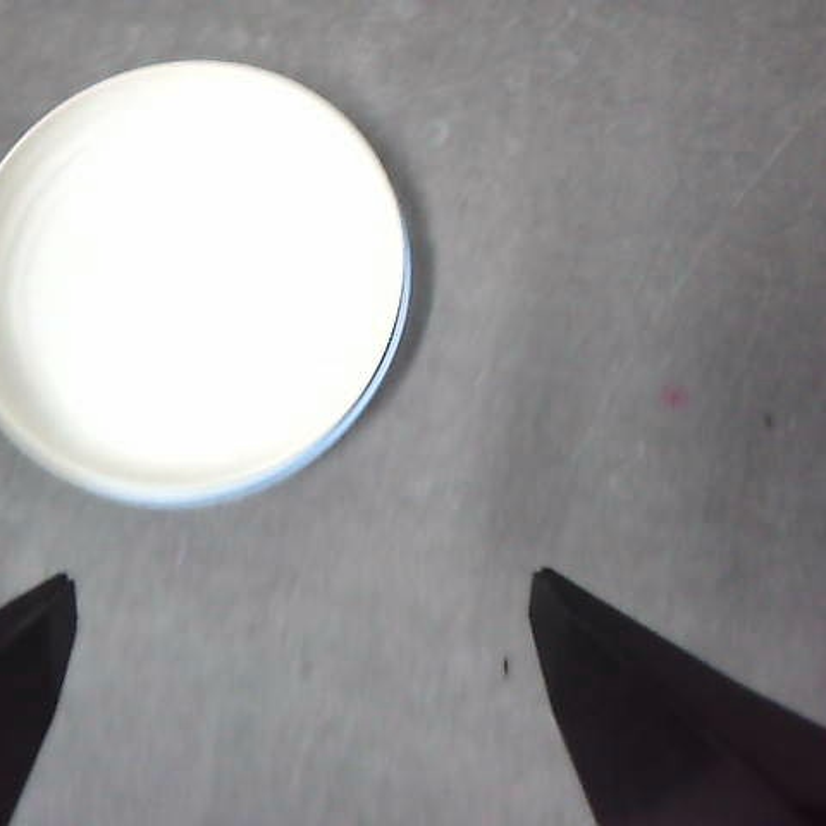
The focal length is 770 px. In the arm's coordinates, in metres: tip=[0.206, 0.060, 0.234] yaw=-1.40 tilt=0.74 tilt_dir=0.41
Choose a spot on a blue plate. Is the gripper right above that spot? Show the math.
Blue plate: at (396, 329)
Where the gripper would land: (410, 652)
Gap right in the picture ≈ 0.001 m
Gap up in the picture ≈ 0.132 m
Picture right, in the arm's axes = (cos(yaw), sin(yaw)) = (cos(-1.40), sin(-1.40)) = (0.170, -0.985)
Picture up, in the arm's axes = (-sin(yaw), cos(yaw)) = (0.985, 0.170)
Move = gap right · picture right + gap up · picture up = 0.001 · (0.170, -0.985) + 0.132 · (0.985, 0.170) = (0.130, 0.021) m
Target = tip + move = (0.206, 0.060) + (0.130, 0.021) = (0.336, 0.081) m
Distance to move = √(0.130² + 0.021²) = 0.132 m
Lined up (within 0.02 m)? 0.132 ≥ 0.02, so no
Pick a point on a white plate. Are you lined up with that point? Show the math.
White plate: at (183, 281)
Where the gripper would land: (410, 652)
Gap right in the picture ≈ -0.102 m
Gap up in the picture ≈ 0.172 m
Picture right, in the arm's axes = (cos(yaw), sin(yaw)) = (cos(-1.40), sin(-1.40)) = (0.170, -0.985)
Picture up, in the arm's axes = (-sin(yaw), cos(yaw)) = (0.985, 0.170)
Move = gap right · picture right + gap up · picture up = -0.102 · (0.170, -0.985) + 0.172 · (0.985, 0.170) = (0.152, 0.130) m
Target = tip + move = (0.206, 0.060) + (0.152, 0.130) = (0.358, 0.190) m
Distance to move = √(0.152² + 0.130²) = 0.200 m
Lined up (within 0.02 m)? 0.200 ≥ 0.02, so no
